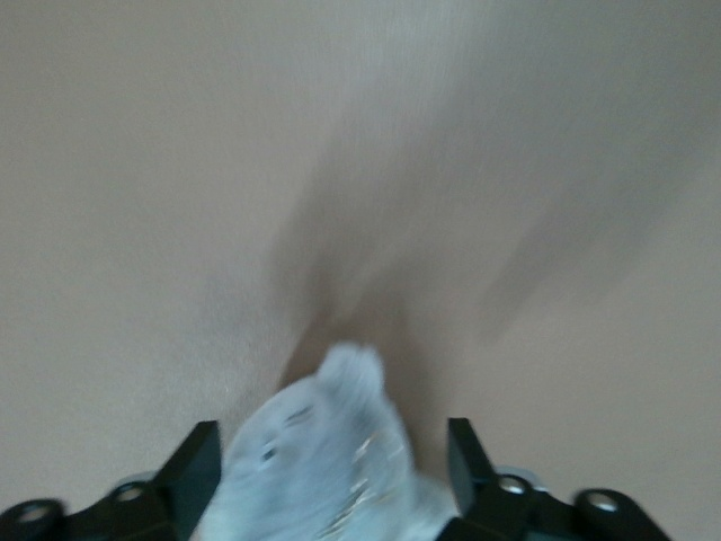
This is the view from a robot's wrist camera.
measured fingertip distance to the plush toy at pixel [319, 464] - 15 mm.
